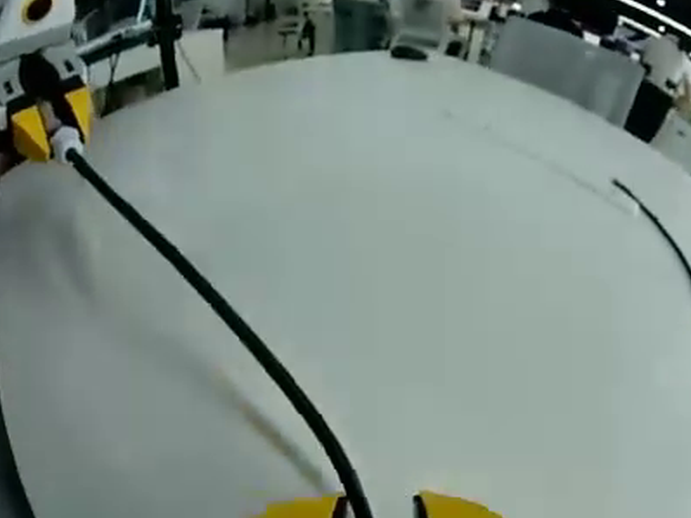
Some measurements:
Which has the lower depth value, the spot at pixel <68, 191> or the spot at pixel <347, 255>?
The spot at pixel <347, 255>
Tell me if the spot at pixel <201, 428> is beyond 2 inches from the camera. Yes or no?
Yes
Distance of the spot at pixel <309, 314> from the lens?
8.3 inches
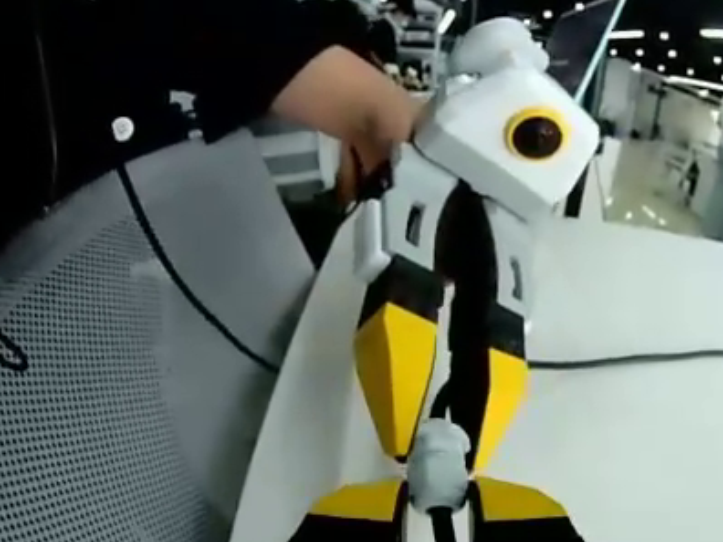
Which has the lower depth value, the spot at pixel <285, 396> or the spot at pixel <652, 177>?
The spot at pixel <285, 396>
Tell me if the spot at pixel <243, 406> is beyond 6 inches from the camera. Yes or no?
Yes
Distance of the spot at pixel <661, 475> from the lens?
6.7 inches
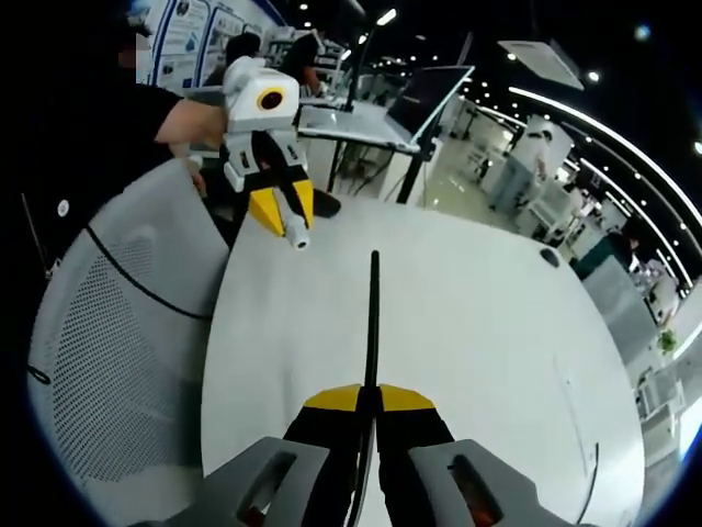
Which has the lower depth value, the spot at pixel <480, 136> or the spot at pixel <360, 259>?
The spot at pixel <360, 259>
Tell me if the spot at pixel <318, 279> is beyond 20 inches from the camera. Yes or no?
No
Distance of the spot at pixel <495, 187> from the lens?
108.5 inches
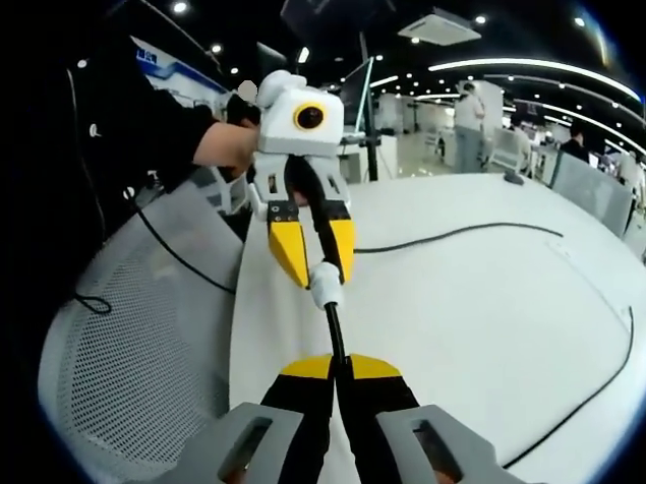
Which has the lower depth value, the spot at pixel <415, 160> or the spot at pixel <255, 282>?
The spot at pixel <255, 282>
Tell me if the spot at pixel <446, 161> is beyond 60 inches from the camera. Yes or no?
Yes
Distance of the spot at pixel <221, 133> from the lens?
10.4 inches
